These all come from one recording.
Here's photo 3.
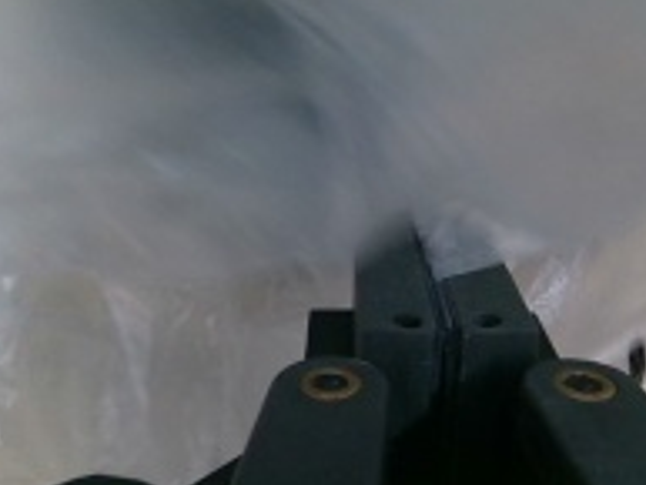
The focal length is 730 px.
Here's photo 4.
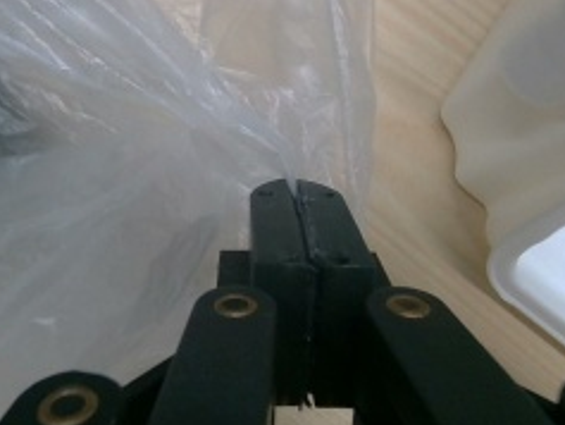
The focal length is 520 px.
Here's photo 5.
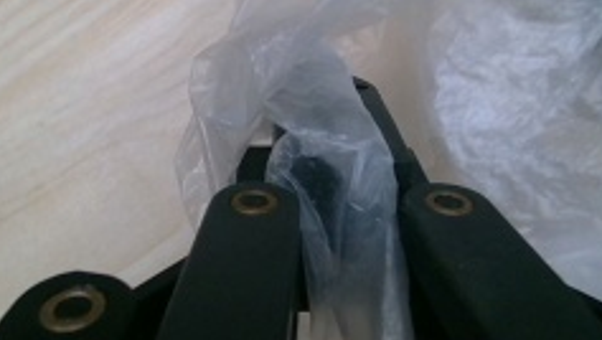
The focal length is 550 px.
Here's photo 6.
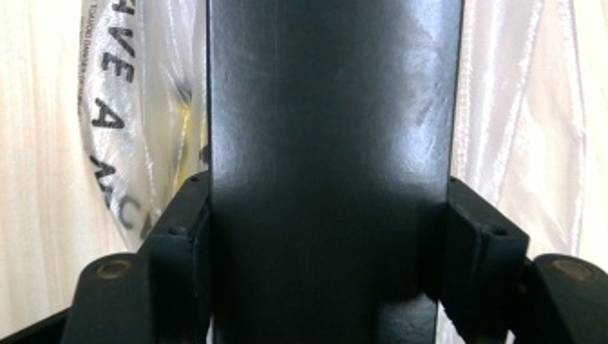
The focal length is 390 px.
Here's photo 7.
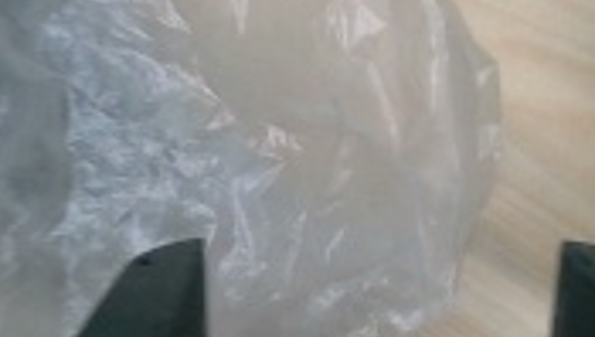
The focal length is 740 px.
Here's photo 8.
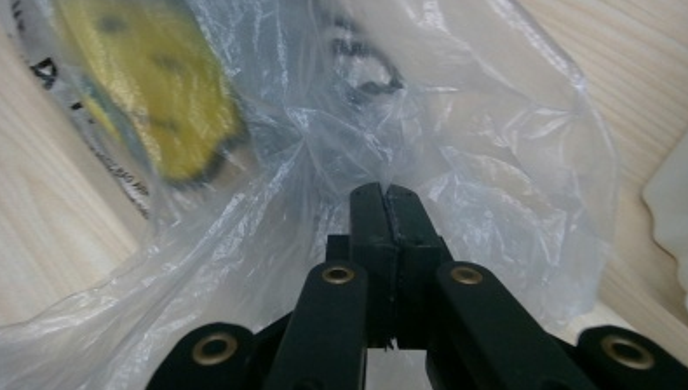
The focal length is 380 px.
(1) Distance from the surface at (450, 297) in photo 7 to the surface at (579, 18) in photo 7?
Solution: approx. 9.2 centimetres
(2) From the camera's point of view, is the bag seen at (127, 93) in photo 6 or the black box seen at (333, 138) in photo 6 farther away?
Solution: the bag
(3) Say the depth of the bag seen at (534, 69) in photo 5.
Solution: approx. 12.0 centimetres
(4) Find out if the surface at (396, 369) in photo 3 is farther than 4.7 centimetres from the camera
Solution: yep
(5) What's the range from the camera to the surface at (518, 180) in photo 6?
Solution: approx. 22.6 centimetres
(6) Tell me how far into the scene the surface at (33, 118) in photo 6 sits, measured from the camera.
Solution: approx. 20.0 centimetres
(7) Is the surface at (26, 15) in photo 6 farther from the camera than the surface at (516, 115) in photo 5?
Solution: yep
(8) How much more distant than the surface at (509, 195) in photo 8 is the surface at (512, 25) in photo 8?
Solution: approx. 3.4 centimetres
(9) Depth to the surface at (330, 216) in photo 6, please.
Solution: approx. 8.4 centimetres
